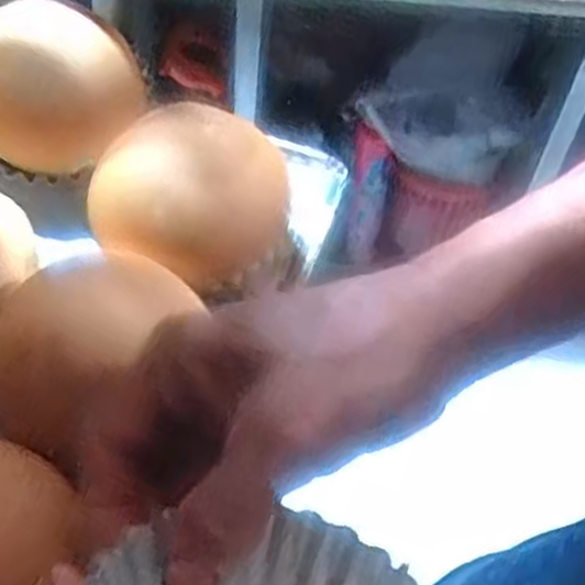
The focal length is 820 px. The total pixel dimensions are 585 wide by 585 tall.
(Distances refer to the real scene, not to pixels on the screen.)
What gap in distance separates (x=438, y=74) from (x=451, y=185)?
26.5 centimetres

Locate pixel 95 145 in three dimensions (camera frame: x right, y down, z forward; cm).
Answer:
(-9.8, -7.3, 39.7)

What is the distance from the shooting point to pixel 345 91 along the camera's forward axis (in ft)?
4.36

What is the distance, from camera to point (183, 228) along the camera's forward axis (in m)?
0.35

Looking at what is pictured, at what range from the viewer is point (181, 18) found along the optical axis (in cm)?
114.9

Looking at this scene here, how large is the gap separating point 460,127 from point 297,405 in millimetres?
1138

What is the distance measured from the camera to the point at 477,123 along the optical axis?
51.82 inches

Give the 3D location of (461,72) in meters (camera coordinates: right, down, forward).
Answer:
(0.249, -0.327, 1.217)

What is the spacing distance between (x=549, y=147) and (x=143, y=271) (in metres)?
1.18

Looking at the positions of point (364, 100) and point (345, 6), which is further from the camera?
point (364, 100)

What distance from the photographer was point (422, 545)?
155.4cm

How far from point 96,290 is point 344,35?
961 mm

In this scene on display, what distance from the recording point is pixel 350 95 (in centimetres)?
134.2

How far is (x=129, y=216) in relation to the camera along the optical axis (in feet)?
1.19

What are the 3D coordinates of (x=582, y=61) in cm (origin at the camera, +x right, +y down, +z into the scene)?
(40.5, -32.5, 116.4)

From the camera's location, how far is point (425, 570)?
60.98 inches

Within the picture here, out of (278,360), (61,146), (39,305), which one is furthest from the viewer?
(61,146)

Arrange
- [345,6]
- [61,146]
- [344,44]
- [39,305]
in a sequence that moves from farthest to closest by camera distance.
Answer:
[344,44], [345,6], [61,146], [39,305]

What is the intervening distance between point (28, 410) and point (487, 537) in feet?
4.48

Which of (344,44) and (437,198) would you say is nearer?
(344,44)

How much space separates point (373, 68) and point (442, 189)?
11.89 inches

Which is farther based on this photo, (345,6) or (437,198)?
(437,198)

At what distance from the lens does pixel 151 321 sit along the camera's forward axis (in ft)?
1.04
